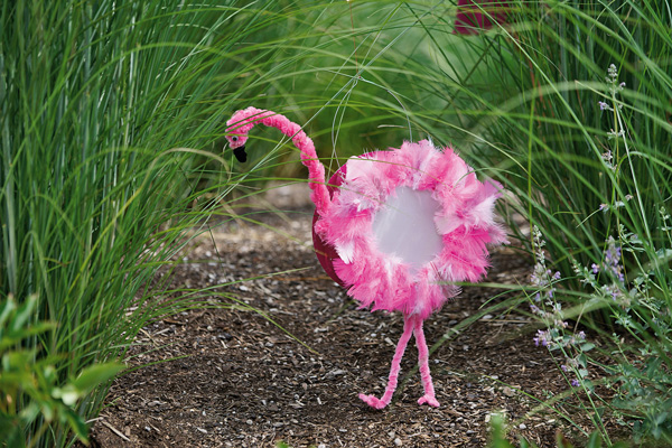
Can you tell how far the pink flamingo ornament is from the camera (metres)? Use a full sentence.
From the lens, the pink flamingo ornament is about 1.45 m away.
